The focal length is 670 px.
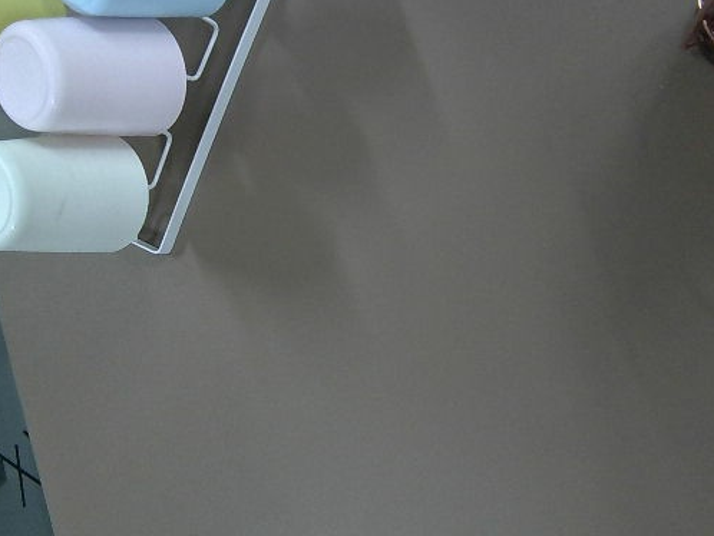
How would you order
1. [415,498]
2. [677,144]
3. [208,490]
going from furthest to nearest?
[208,490] > [415,498] > [677,144]

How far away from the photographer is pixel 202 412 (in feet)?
1.599

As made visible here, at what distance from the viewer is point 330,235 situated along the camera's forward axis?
45.8cm

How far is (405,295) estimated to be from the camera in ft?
1.450

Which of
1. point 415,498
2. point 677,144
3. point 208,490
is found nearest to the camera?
point 677,144

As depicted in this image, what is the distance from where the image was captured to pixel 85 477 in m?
0.517

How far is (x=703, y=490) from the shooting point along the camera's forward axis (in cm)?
38.8

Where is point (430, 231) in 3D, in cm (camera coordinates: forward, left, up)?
(43.7, -4.8, 2.4)

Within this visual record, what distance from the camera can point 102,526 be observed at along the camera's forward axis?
512 mm

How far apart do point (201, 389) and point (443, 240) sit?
0.678ft

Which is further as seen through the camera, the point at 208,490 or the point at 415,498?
the point at 208,490

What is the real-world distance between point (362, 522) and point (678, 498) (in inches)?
7.73

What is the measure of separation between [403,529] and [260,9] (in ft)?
1.215

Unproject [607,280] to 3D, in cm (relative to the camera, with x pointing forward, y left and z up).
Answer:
(40.3, -15.1, -0.7)

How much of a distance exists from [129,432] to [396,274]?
23.8 cm

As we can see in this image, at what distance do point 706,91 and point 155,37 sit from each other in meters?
0.323

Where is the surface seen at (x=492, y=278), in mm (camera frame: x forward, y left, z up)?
(424, -86, -7)

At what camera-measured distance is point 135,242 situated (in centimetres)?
49.1

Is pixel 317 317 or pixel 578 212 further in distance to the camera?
pixel 317 317

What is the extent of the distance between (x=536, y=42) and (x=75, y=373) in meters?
0.413

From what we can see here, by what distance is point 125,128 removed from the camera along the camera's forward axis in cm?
38.5

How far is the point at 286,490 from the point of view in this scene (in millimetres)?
468

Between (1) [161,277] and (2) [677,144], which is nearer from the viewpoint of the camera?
(2) [677,144]
